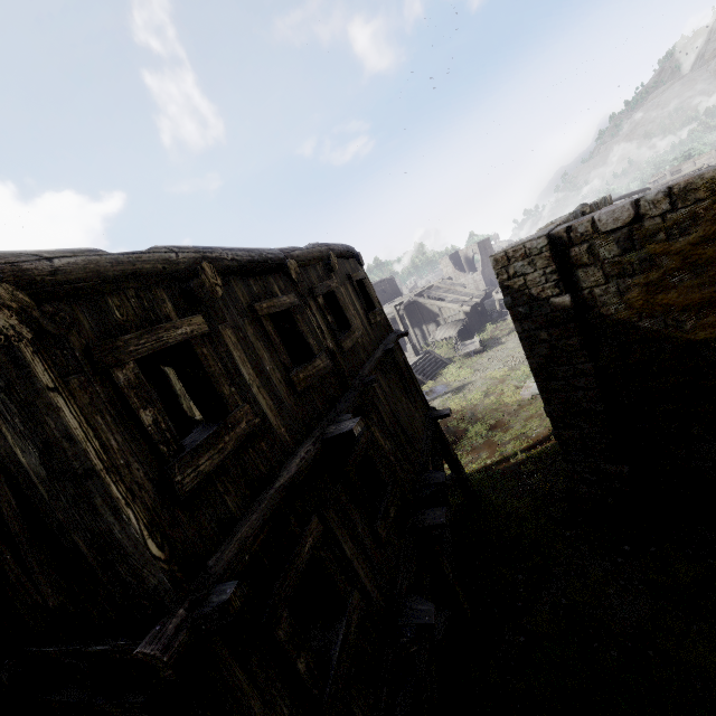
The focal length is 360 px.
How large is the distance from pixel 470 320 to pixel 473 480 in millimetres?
24703

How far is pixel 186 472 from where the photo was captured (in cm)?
310

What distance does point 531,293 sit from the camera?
321 inches

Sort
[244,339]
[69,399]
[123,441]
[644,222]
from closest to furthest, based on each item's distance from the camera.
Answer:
[69,399] < [123,441] < [244,339] < [644,222]

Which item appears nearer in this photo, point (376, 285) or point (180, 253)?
point (180, 253)

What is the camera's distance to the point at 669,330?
7.06 meters

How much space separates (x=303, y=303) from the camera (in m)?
6.52

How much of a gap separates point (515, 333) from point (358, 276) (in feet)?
79.4

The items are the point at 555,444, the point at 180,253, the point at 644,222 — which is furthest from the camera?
the point at 555,444

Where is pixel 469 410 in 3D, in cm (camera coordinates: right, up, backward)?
(631, -295, -2028)

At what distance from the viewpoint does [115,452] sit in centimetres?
275

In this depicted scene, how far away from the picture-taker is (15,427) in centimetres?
242

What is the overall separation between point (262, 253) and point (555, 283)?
6163 mm

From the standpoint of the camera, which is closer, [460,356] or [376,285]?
[460,356]

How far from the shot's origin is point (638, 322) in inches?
290

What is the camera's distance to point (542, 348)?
852 cm

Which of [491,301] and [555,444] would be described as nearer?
[555,444]

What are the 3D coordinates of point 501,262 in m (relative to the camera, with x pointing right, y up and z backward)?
(3.34, 2.22, -8.31)

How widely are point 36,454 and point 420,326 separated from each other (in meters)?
38.4

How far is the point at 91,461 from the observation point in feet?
8.32

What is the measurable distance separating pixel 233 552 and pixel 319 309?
15.5 ft

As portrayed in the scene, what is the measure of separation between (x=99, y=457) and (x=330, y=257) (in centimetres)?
658

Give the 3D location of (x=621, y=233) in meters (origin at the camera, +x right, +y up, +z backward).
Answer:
(5.11, 2.42, -6.95)
